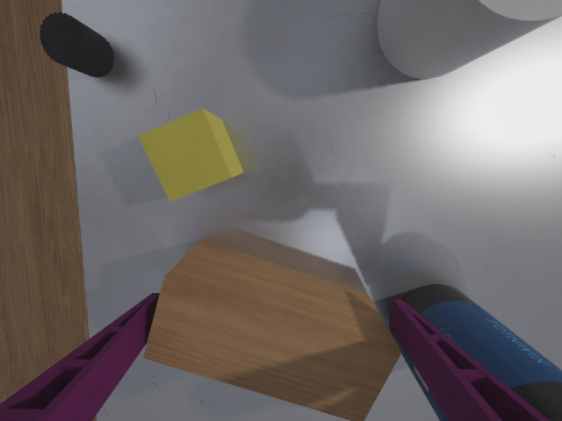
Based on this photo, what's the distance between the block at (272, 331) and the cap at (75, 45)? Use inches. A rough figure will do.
5 inches
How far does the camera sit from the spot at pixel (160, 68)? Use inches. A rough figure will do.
4 inches
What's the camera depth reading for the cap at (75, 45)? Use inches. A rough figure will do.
4 inches
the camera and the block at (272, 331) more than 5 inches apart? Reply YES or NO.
NO
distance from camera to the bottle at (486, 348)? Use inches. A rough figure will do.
3 inches
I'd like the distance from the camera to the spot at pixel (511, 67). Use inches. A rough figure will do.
4 inches
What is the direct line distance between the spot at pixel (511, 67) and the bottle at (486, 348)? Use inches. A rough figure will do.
5 inches
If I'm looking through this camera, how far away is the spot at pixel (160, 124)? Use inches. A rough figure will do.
4 inches
